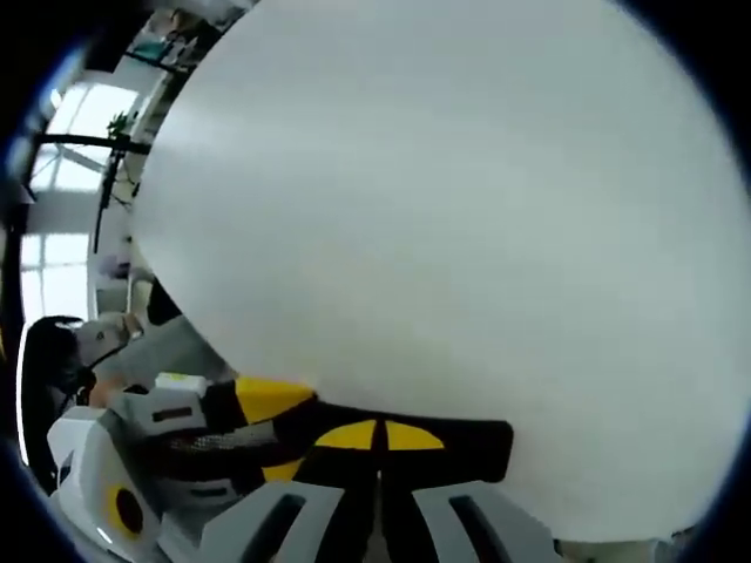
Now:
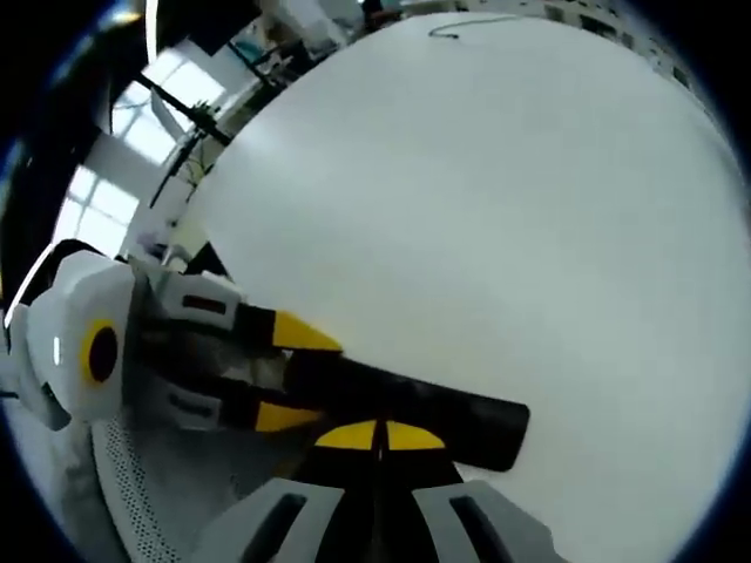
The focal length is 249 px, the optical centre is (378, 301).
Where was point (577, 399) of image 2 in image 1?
[564, 408]
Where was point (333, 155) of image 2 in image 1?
[244, 149]
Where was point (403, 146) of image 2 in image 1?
[319, 119]
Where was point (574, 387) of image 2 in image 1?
[560, 398]
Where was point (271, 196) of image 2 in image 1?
[195, 215]
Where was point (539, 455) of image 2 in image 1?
[527, 459]
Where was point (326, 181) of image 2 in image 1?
[243, 186]
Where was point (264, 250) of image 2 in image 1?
[206, 284]
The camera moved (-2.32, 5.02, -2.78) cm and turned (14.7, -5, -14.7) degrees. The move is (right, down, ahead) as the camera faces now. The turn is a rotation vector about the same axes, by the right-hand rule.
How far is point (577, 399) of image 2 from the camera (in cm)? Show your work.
Same point in image 1: (564, 408)
Lens distortion: too large to triangulate
Depth by eye ≈ 9.7 cm
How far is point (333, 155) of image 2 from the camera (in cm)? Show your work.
Same point in image 1: (244, 149)
Lens distortion: too large to triangulate
Depth by eye ≈ 24.4 cm
